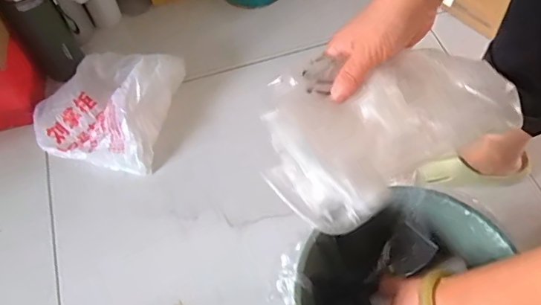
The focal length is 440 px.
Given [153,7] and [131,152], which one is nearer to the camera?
[131,152]

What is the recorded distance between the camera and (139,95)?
30.56 inches

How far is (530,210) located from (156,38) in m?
0.800

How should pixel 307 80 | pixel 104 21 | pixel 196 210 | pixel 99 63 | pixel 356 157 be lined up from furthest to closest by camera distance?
pixel 104 21, pixel 99 63, pixel 196 210, pixel 307 80, pixel 356 157

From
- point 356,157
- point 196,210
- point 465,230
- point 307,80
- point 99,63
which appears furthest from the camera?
point 99,63

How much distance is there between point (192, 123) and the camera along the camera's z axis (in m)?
0.861

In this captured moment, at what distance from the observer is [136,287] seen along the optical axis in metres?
0.674

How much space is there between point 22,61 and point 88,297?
0.418 meters

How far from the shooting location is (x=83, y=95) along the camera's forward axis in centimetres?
79.7

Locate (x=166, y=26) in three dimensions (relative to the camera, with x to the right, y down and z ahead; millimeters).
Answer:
(-231, -278, 972)

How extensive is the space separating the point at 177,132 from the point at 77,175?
0.643 feet

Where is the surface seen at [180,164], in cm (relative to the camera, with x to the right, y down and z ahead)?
(-16.3, 2.1, 79.4)

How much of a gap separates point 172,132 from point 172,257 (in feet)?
0.825

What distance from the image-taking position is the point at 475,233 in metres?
0.456

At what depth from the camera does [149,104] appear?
78.3 centimetres

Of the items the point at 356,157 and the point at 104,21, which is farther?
the point at 104,21

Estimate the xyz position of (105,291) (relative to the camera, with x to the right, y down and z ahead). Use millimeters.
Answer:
(-249, 209, 664)

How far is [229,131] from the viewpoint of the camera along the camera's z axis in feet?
2.736

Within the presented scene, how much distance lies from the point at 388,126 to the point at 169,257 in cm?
47.3

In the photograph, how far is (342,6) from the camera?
101.2cm

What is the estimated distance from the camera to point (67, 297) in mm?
649

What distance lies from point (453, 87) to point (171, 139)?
591 mm

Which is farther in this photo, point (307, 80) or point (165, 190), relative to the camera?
point (165, 190)
